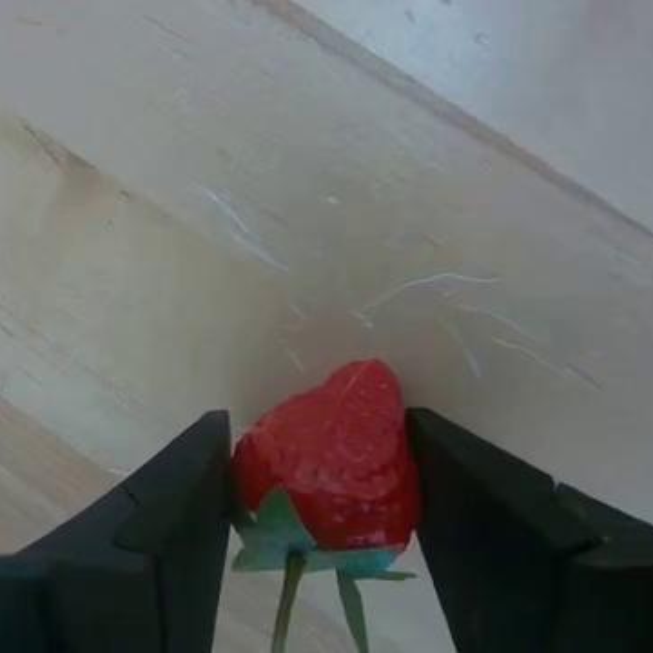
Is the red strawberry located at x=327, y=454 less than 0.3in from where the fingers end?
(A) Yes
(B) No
(B)

